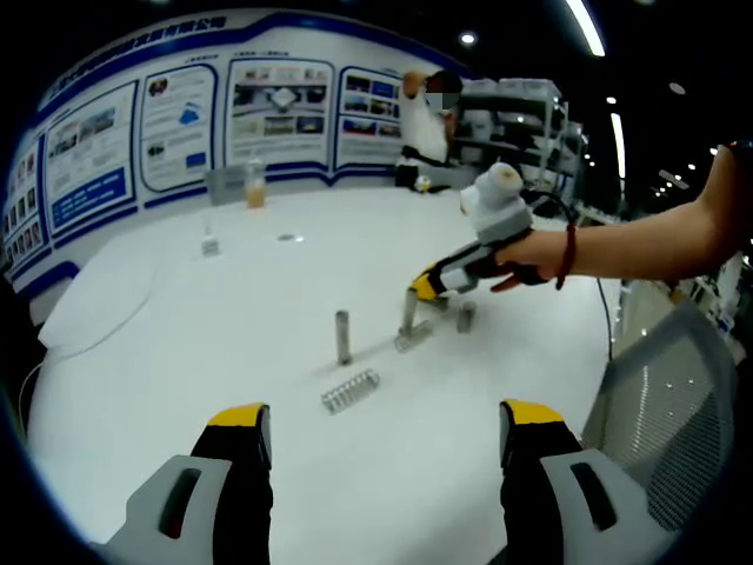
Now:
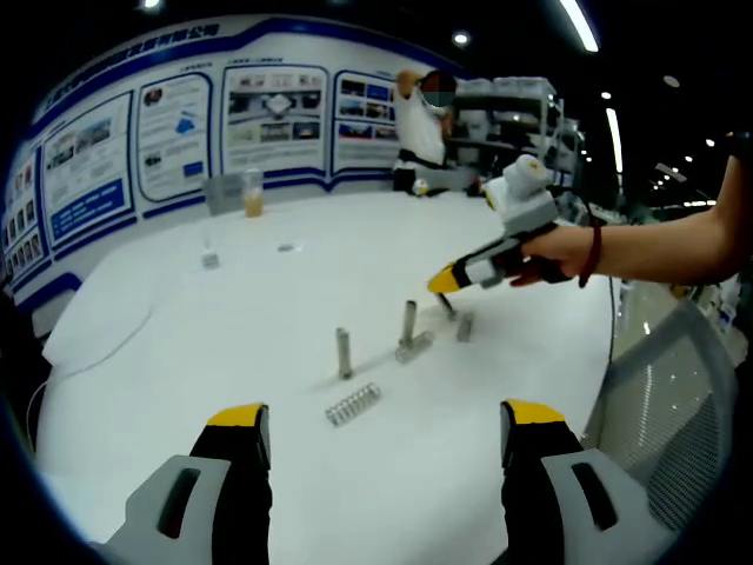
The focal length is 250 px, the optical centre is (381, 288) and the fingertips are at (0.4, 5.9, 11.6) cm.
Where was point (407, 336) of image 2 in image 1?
[407, 324]
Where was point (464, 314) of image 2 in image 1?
[464, 304]
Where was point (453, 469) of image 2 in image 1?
[452, 461]
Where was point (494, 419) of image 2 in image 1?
[493, 416]
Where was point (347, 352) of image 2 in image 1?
[346, 339]
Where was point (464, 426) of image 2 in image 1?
[462, 419]
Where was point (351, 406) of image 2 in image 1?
[349, 392]
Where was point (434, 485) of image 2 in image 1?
[433, 478]
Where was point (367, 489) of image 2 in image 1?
[364, 479]
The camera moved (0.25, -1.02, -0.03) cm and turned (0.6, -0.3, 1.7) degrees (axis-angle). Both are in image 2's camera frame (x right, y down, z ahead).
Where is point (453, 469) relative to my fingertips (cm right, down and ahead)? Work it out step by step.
In image 1: (452, 461)
Lens distortion: too large to triangulate
Depth by eye ≈ 15.3 cm
Right of the camera ≈ 5.7 cm
Down from the camera ≈ 14.2 cm
From the fingertips = (right, down, depth) − fingertips = (5.7, 14.2, 15.3) − (0.4, 5.9, 11.6) = (5.3, 8.3, 3.7) cm
If I closed now, would that point be between the fingertips? no
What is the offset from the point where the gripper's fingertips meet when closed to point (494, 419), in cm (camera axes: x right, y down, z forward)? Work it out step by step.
In image 1: (493, 416)
Lens distortion: too large to triangulate
Depth by eye ≈ 19.2 cm
Right of the camera ≈ 10.5 cm
Down from the camera ≈ 12.2 cm
From the fingertips = (right, down, depth) − fingertips = (10.5, 12.2, 19.2) − (0.4, 5.9, 11.6) = (10.1, 6.3, 7.6) cm
If I closed now, would that point be between the fingertips? no
